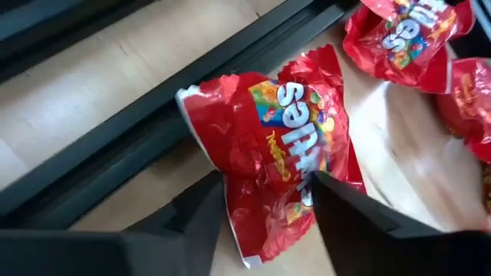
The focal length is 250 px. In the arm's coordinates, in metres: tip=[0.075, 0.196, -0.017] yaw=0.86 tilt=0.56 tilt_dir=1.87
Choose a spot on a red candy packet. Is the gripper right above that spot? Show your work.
Red candy packet: pixel (268, 146)
Where the gripper would land: (269, 183)
Gap right in the picture ~ -0.011 m
Gap up in the picture ~ 0.014 m
Picture right, in the arm's axes = (cos(yaw), sin(yaw)) = (cos(0.86), sin(0.86)) = (0.652, 0.758)
Picture up, in the arm's axes = (-sin(yaw), cos(yaw)) = (-0.758, 0.652)
Move = gap right * picture right + gap up * picture up = -0.011 * (0.652, 0.758) + 0.014 * (-0.758, 0.652) = (-0.018, 0.001) m
Target = tip + move = (0.075, 0.196) + (-0.018, 0.001) = (0.057, 0.197) m
Length of the move = sqrt((-0.018)**2 + 0.001**2) = 0.018 m
Lined up (within 0.02 m)? 0.018 < 0.02, so yes
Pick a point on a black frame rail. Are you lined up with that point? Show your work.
Black frame rail: pixel (138, 146)
Where the gripper would land: (269, 183)
Gap right in the picture ~ -0.053 m
Gap up in the picture ~ 0.014 m
Picture right, in the arm's axes = (cos(yaw), sin(yaw)) = (cos(0.86), sin(0.86)) = (0.652, 0.758)
Picture up, in the arm's axes = (-sin(yaw), cos(yaw)) = (-0.758, 0.652)
Move = gap right * picture right + gap up * picture up = -0.053 * (0.652, 0.758) + 0.014 * (-0.758, 0.652) = (-0.045, -0.031) m
Target = tip + move = (0.075, 0.196) + (-0.045, -0.031) = (0.030, 0.165) m
Length of the move = sqrt((-0.045)**2 + (-0.031)**2) = 0.055 m
Lined up (within 0.02 m)? 0.055 >= 0.02, so no
